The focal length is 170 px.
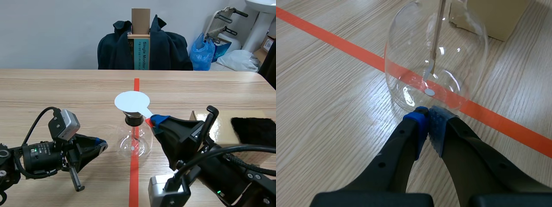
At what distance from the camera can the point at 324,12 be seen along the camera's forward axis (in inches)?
11.18

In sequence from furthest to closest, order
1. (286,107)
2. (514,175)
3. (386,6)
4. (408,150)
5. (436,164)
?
(386,6)
(286,107)
(436,164)
(408,150)
(514,175)

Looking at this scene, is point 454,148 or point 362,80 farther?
point 362,80

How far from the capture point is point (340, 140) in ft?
0.544

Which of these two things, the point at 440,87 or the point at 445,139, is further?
the point at 440,87

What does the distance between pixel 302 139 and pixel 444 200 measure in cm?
14.5

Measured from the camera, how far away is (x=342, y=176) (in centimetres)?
14.8

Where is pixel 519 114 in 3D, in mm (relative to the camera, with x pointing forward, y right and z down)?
(188, 116, 9)

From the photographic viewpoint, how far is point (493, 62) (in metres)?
0.233

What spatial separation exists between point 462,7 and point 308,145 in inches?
10.58

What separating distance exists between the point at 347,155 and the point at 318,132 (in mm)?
41

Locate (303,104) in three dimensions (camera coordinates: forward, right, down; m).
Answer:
(0.186, -0.124, -0.003)

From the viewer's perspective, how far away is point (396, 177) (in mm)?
77

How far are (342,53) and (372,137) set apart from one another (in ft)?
0.441

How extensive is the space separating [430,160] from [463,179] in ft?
0.188

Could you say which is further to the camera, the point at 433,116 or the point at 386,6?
the point at 386,6

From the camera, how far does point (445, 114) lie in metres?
0.129

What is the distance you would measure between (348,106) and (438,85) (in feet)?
0.348

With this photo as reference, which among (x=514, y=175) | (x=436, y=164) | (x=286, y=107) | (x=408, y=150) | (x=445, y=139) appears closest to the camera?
(x=514, y=175)

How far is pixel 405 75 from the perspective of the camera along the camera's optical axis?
8.29 inches

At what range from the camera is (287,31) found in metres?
0.254

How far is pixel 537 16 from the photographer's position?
299 mm

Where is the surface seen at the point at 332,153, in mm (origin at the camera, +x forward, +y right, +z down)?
(159, -78, 44)
